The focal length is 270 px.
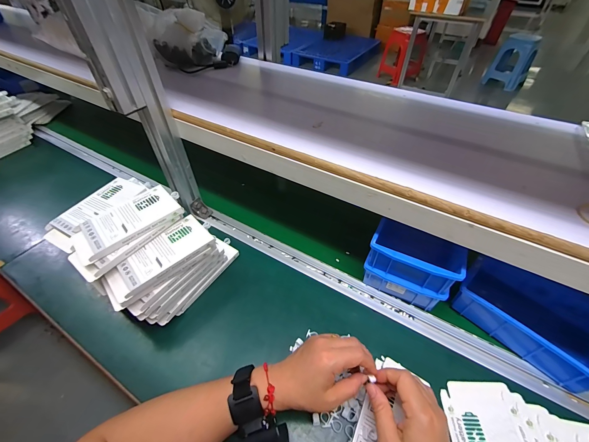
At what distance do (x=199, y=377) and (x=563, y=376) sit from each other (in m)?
0.513

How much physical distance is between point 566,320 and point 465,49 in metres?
2.217

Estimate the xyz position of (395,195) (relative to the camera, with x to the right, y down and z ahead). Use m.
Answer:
(0.129, -0.032, 0.347)

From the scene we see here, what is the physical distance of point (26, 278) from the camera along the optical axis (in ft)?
1.645

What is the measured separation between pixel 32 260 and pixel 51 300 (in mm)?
117

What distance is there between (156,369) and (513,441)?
0.476 m

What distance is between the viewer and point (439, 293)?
1.371ft

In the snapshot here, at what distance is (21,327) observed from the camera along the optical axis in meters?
1.069

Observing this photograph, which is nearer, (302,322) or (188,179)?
(302,322)

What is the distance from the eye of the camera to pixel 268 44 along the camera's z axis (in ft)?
2.085

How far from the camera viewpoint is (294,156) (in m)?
0.400

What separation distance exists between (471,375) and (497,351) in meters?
0.069

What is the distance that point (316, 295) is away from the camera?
18.60 inches

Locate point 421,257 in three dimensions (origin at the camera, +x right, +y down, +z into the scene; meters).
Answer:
(0.227, 0.066, 0.489)

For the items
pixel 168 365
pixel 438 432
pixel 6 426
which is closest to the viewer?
pixel 438 432

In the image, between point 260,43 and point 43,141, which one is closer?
point 260,43

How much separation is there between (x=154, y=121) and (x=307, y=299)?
39.8cm

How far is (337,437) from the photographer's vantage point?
1.142 ft

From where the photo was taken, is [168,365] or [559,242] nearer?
[559,242]

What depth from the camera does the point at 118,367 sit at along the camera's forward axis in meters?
0.407

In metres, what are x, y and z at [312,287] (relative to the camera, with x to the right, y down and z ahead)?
(0.031, 0.118, 0.481)

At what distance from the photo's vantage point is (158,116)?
1.515 ft

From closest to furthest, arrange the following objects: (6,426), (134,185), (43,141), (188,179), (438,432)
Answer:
(438,432), (134,185), (188,179), (43,141), (6,426)
